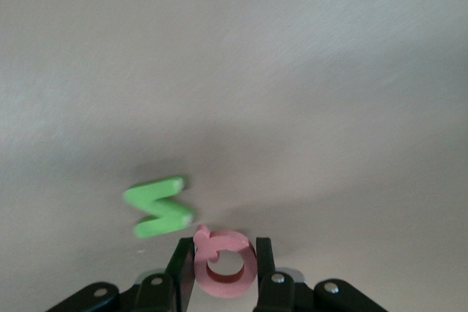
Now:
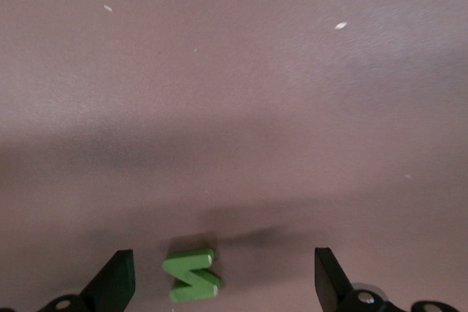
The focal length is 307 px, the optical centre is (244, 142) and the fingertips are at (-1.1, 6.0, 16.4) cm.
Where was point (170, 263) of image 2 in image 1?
[133, 192]
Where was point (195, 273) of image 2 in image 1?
[163, 203]
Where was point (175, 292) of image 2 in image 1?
[141, 227]
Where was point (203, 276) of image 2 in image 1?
[172, 206]
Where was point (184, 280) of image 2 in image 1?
[151, 212]
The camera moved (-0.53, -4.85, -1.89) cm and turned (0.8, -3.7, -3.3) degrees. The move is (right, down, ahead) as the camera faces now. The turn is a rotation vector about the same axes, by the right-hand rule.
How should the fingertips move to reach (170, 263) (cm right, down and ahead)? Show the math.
Same point in image 1: (133, 192)
Lens distortion: small
Without the rotation = (133, 192) rotated by (-0.8, 3.7, 3.3) degrees = (152, 190)
Disparity in y = 190 - 263 = -73 px
Pixels from centre = 190 - 142 = 48 px
Depth = (focal length · move down - pixels from centre · move ahead) / disparity = (307 · (-4.85) - 48 · (-1.89)) / (-73) = (-1488.95 - (-90.72)) / (-73) = -1398.23 / (-73) = 19.2 cm
Right of the camera = (x - centre x) · depth / focal length = (170 - 244) · 19.2 / 307 = -4.6 cm
Down from the camera = (y - centre y) · depth / focal length = (263 - 142) · 19.2 / 307 = 7.6 cm
From the fingertips = (right, down, depth) - fingertips = (-4.6, 7.6, 19.2) - (-1.1, 6.0, 16.4) = (-3.5, 1.6, 2.8) cm
Would closing now pinch that exact spot? no
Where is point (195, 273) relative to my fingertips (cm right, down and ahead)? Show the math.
Same point in image 1: (163, 203)
Lens distortion: small
Without the rotation = (163, 203) rotated by (-0.8, 3.7, 3.3) degrees = (180, 202)
Disparity in y = 202 - 273 = -71 px
Pixels from centre = 202 - 142 = 60 px
Depth = (focal length · move down - pixels from centre · move ahead) / disparity = (307 · (-4.85) - 60 · (-1.89)) / (-71) = (-1488.95 - (-113.4)) / (-71) = -1375.55 / (-71) = 19.4 cm
Right of the camera = (x - centre x) · depth / focal length = (195 - 244) · 19.4 / 307 = -3.1 cm
Down from the camera = (y - centre y) · depth / focal length = (273 - 142) · 19.4 / 307 = 8.3 cm
From the fingertips = (right, down, depth) - fingertips = (-3.1, 8.3, 19.4) - (-1.1, 6.0, 16.4) = (-2.0, 2.3, 3.0) cm
Would closing now pinch that exact spot? no
